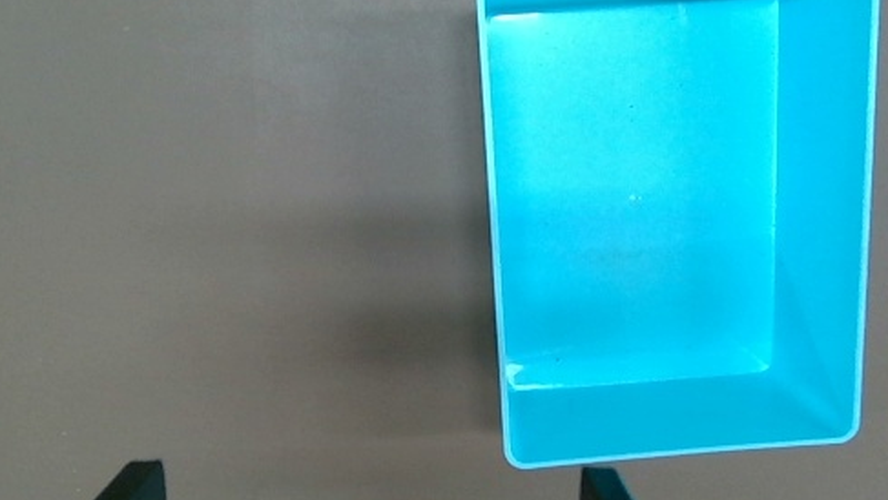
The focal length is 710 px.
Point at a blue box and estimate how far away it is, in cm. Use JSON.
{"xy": [682, 104], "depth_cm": 53.0}
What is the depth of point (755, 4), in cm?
51.6
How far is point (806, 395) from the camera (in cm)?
51.3
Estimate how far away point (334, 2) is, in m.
0.51
